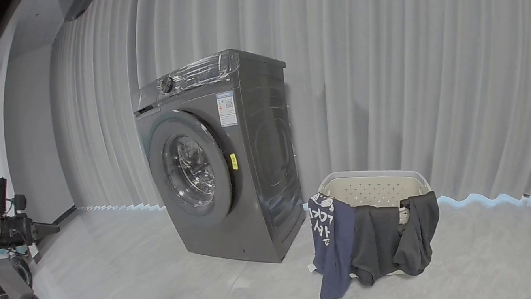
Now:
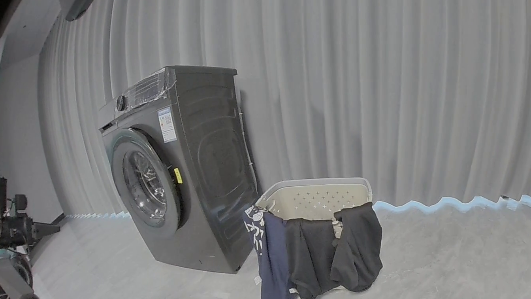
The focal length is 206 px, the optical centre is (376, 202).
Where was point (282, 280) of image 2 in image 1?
[345, 265]
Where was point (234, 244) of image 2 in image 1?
[280, 234]
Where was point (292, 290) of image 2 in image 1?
[352, 275]
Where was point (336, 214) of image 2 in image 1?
[402, 202]
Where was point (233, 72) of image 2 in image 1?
[282, 65]
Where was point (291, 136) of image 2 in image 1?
[333, 131]
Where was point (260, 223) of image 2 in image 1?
[329, 209]
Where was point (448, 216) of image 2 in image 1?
[477, 211]
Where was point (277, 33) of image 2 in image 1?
[325, 30]
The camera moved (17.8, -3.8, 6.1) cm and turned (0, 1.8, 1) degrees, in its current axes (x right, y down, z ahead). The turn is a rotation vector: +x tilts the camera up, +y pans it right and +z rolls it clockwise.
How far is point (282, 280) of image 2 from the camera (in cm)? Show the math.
Match in image 1: (345, 265)
Lens distortion: too large to triangulate
Depth ≈ 59.8 cm
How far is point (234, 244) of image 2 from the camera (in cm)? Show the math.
Match in image 1: (280, 234)
Lens distortion: too large to triangulate
Depth ≈ 78.9 cm
